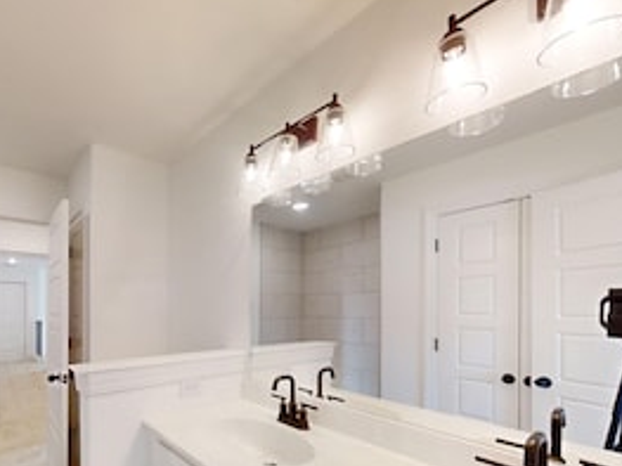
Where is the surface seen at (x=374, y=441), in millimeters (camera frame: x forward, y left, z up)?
(1293, -171, -668)

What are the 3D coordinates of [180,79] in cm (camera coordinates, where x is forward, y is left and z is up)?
(187, 62, 64)

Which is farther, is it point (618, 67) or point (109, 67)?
point (109, 67)

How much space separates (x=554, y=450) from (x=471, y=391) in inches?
9.7

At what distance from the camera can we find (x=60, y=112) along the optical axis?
1987mm

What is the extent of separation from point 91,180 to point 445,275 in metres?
1.99

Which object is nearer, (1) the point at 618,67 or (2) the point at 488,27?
(1) the point at 618,67

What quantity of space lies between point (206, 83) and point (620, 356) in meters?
1.72

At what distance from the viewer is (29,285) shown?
5.94 m

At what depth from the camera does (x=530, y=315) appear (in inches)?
45.6

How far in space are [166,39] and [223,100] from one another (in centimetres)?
48

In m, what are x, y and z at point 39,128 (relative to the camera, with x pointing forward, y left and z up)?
(2.12, 1.52, 0.56)

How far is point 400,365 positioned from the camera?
1354 mm

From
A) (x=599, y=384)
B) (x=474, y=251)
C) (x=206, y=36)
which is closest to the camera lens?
(x=599, y=384)

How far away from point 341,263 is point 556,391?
729 millimetres

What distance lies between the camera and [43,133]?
2176 mm

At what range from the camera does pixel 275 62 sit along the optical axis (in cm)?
187

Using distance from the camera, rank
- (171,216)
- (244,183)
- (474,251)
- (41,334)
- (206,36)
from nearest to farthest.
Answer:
(474,251), (206,36), (244,183), (171,216), (41,334)

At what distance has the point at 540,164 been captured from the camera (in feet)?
4.00

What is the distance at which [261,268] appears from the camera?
1854mm

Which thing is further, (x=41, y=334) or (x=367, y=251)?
(x=41, y=334)

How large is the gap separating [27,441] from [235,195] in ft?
10.4

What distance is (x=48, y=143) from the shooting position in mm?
2291
